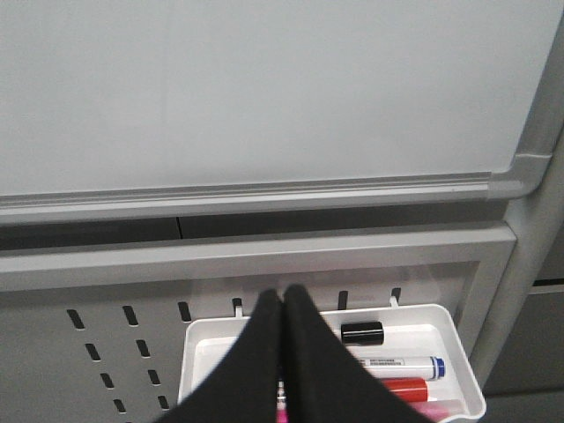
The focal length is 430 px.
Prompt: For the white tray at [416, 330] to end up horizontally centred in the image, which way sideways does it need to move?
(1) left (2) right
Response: 1

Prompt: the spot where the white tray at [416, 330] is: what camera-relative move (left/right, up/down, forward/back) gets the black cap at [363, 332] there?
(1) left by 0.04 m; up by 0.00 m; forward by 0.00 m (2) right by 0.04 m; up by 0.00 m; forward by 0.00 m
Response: 2

